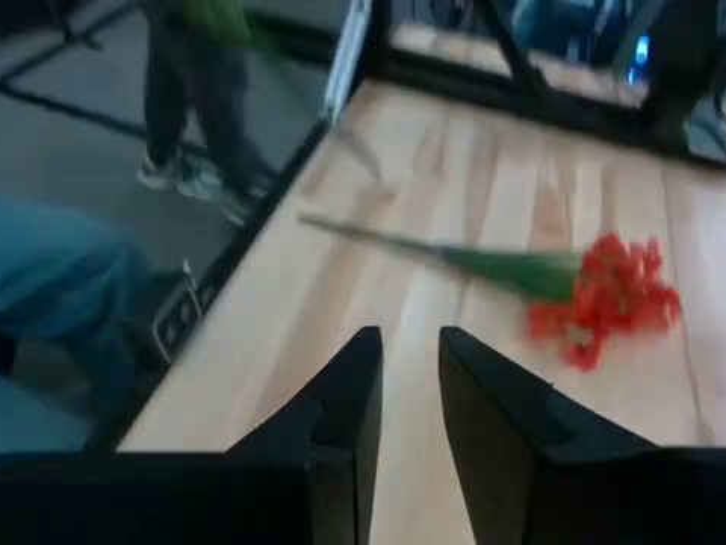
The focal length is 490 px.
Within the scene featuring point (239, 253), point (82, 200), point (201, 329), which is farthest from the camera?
point (82, 200)

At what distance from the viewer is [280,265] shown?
41.7 centimetres

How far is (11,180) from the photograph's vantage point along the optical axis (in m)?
1.618

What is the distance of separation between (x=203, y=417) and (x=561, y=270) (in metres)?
0.307

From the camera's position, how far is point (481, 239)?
0.459 m

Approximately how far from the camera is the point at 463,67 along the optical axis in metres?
0.635

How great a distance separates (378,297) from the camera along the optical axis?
40.5 centimetres

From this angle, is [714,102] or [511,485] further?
[714,102]

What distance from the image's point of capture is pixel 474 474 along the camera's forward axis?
0.085 metres

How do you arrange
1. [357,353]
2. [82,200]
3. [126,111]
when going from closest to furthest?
[357,353], [82,200], [126,111]

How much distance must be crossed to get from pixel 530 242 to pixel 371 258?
0.156 meters

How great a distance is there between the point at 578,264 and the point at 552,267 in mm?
23

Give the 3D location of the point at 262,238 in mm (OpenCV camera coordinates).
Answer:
(-88, -30, 433)

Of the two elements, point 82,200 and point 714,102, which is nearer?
point 714,102

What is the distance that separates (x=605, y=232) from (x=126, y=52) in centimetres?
235.1

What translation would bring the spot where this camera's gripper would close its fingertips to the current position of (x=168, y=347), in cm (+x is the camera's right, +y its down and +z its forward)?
(-14.2, 3.2, 22.1)

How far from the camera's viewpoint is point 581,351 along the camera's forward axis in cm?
38.4

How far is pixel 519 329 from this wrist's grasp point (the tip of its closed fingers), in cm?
31.1

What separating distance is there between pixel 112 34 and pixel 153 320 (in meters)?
2.498

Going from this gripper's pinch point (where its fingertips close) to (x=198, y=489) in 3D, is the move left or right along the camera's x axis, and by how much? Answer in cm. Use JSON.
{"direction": "left", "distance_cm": 2.4}

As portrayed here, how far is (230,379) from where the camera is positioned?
1.136 ft

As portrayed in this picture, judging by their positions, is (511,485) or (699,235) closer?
(511,485)

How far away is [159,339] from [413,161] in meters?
0.323

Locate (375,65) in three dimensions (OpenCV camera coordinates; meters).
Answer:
(0.017, -0.260, 0.615)

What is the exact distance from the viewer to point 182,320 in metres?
0.337

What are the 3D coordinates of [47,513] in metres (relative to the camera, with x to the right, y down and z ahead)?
(-0.022, 0.017, 0.034)

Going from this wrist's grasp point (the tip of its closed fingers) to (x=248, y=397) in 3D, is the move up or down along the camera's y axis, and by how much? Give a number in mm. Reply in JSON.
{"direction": "down", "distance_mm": 68}
